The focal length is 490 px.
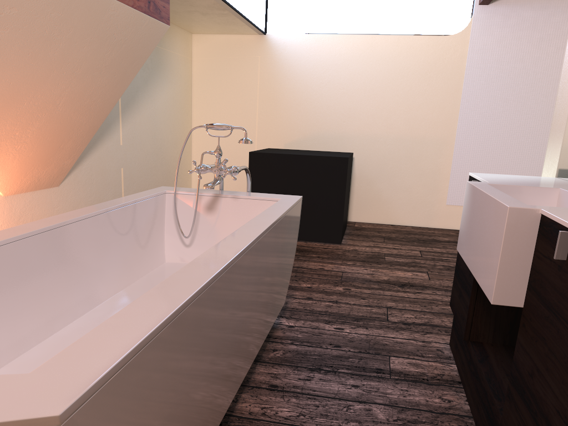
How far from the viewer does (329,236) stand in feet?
14.3

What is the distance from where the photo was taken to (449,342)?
95.7 inches

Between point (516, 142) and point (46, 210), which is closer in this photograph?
point (46, 210)

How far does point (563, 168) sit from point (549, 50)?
10.8 feet

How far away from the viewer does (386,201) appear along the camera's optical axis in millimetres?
5293

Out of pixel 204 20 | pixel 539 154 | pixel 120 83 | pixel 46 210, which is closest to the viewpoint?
pixel 120 83

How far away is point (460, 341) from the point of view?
2183mm

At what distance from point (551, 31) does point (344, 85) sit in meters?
2.00

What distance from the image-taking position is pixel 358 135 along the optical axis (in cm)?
520

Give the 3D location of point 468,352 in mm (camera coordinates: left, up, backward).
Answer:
(-751, -488, -2002)

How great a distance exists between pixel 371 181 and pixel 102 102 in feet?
10.2

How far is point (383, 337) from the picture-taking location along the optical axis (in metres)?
2.48

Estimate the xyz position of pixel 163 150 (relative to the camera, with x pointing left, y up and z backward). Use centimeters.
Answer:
(118, 81, -484)

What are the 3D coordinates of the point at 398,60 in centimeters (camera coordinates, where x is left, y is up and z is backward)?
(-116, 174, -498)

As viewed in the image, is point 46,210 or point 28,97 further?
point 46,210

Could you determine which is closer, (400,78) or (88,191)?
(88,191)

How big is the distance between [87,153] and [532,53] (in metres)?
4.16

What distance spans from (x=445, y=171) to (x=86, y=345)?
15.8ft

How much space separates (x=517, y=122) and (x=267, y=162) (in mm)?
2571

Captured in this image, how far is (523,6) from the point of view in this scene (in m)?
4.68

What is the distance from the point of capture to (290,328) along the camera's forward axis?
8.32ft

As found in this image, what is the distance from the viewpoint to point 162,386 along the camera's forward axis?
0.98m

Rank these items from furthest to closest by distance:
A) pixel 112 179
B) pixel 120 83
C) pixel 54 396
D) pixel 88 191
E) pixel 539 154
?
pixel 539 154, pixel 112 179, pixel 88 191, pixel 120 83, pixel 54 396
